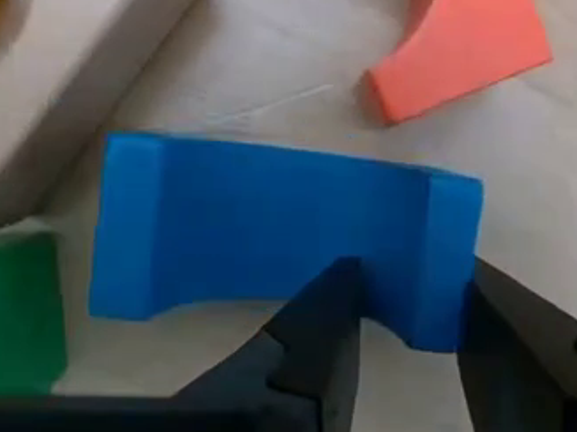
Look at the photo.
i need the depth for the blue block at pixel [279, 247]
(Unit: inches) 4.1
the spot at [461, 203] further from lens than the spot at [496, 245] no
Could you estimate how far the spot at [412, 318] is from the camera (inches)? 3.4
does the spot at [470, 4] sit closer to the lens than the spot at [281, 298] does yes
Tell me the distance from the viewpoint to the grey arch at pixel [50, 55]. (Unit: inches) 3.5
